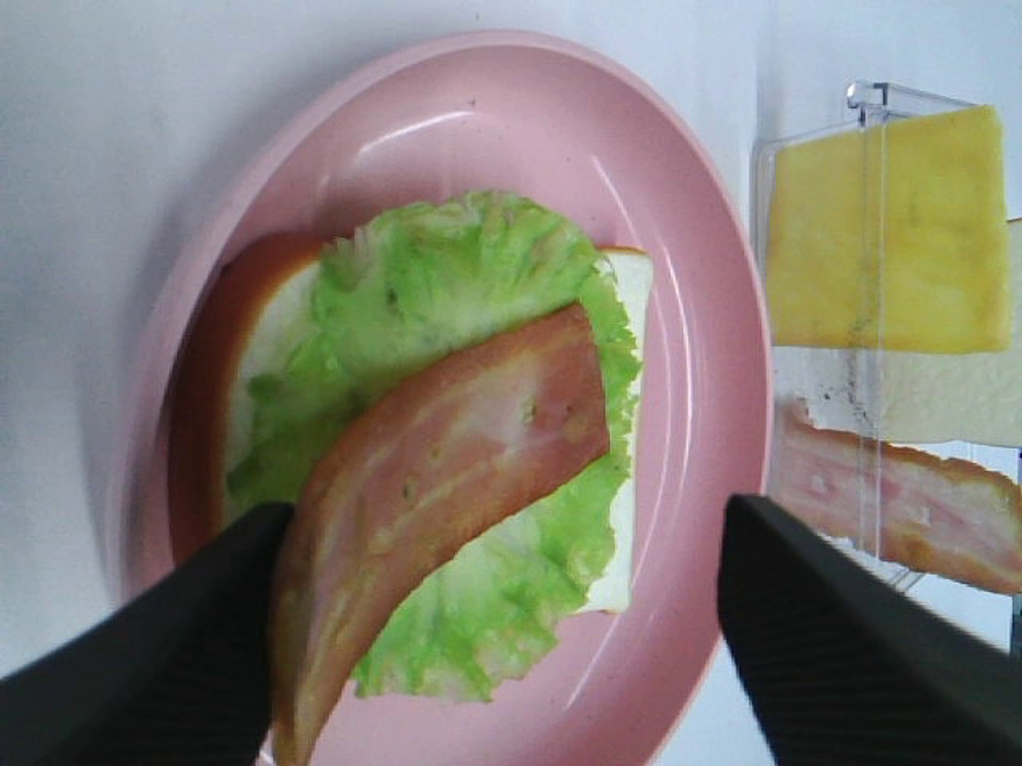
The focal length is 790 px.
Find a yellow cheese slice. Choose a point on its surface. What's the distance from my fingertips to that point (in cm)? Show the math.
Where the fingertips would meet: at (507, 554), depth ≈ 12.1 cm
Yellow cheese slice: at (888, 240), depth ≈ 28.0 cm
Ahead = object depth - fingertip depth = 28.0 - 12.1 = 15.9 cm
Right of the fingertips ≈ 13.4 cm
Down from the fingertips ≈ -7.0 cm
Total distance = √(ahead² + right² + down²) = √(15.9² + 13.4² + (-7.0)²) = 21.9 cm
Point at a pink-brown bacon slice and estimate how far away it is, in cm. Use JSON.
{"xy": [455, 434], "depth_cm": 14.3}
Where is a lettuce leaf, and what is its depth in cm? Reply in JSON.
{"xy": [427, 280], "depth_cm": 16.7}
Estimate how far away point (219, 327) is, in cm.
14.9
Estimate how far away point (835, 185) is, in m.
0.292
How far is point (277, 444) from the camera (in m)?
0.146
